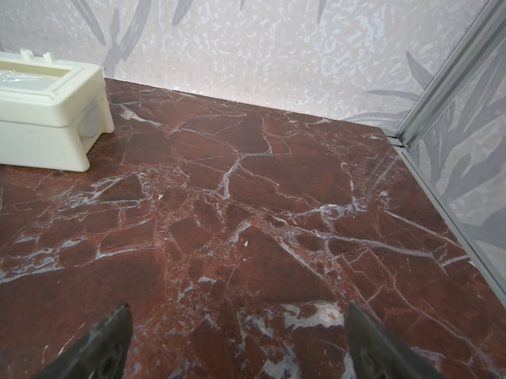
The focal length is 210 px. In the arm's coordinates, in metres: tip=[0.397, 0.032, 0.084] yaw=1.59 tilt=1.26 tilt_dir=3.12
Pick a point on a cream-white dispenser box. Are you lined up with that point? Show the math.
Cream-white dispenser box: pixel (22, 118)
Going straight down, the gripper lands at: (223, 352)
Gap right in the picture ≈ -0.188 m
Gap up in the picture ≈ 0.141 m
Picture right, in the arm's axes = (cos(yaw), sin(yaw)) = (cos(1.59), sin(1.59)) = (-0.019, 1.000)
Picture up, in the arm's axes = (-sin(yaw), cos(yaw)) = (-1.000, -0.019)
Move = gap right × picture right + gap up × picture up = -0.188 × (-0.019, 1.000) + 0.141 × (-1.000, -0.019) = (-0.137, -0.191) m
New position = tip + move = (0.397, 0.032) + (-0.137, -0.191) = (0.260, -0.159) m
Distance to move = √((-0.137)² + (-0.191)²) = 0.235 m
Lined up (within 0.02 m)? 0.235 ≥ 0.02, so no
